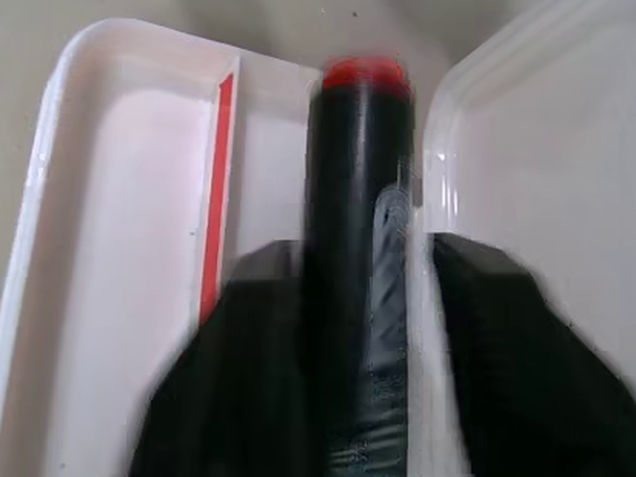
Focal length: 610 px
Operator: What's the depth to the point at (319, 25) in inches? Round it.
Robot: around 7 inches
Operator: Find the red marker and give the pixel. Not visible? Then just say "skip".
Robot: (358, 186)
